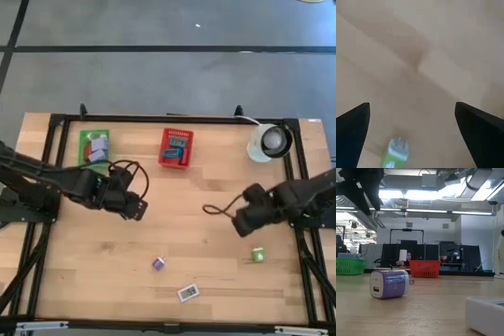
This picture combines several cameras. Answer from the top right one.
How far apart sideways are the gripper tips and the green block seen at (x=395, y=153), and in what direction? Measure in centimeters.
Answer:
1.8 cm to the left
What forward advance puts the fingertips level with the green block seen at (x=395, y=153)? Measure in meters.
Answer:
about 0.077 m
